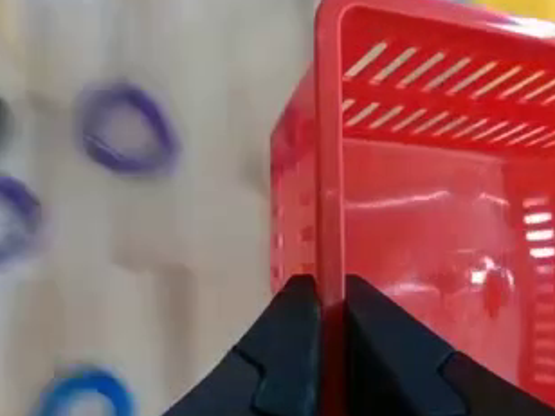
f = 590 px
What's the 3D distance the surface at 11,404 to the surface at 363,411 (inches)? 12.0
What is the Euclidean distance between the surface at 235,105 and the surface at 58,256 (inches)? 5.7
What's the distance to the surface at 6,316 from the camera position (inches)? 13.0
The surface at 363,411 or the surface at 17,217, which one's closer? surface at 363,411
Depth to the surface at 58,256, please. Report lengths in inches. 13.5
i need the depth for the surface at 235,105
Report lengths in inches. 15.1
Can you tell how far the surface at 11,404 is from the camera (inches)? 12.9
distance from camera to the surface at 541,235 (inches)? 7.9
